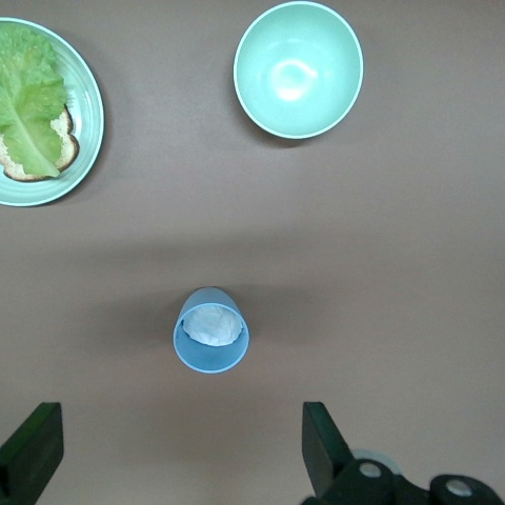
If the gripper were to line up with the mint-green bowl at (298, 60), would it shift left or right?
Right
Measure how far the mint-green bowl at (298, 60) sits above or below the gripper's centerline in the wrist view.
Up by 26.0 centimetres
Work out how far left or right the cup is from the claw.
Right by 0.4 centimetres
